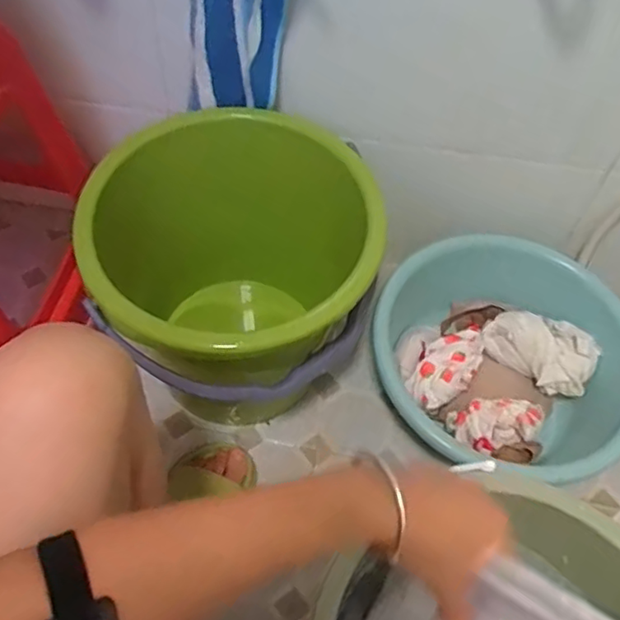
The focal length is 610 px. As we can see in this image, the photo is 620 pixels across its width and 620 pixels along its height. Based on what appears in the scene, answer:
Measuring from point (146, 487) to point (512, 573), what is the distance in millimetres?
262

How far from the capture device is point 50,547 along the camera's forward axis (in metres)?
0.34

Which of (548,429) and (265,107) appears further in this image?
(548,429)

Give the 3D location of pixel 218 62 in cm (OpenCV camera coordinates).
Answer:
(-10.9, -29.2, 71.0)

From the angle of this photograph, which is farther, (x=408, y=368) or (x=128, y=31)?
(x=408, y=368)

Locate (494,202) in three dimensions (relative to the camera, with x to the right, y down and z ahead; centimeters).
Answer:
(26.2, -15.5, 88.4)

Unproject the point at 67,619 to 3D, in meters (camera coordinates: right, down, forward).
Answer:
(-0.119, 0.151, 0.297)

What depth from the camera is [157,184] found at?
752mm

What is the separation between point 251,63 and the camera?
69.5 cm

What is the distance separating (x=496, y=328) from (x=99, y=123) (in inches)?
24.76

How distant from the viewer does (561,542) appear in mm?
672

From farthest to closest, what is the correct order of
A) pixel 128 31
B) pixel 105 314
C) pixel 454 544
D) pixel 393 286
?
pixel 393 286, pixel 128 31, pixel 105 314, pixel 454 544

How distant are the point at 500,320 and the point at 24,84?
0.68 metres

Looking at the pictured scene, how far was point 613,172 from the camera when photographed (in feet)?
2.63

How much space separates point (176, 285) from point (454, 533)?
0.62 m

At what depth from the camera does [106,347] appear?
1.227 feet

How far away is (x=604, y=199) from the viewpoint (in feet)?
2.74

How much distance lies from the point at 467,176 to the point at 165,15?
1.466 feet

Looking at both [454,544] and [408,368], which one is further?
[408,368]

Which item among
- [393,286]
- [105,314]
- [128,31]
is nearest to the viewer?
[105,314]

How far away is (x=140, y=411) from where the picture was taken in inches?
17.74

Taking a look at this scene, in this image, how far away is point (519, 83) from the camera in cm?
71.2

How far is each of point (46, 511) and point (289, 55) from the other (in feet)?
1.93
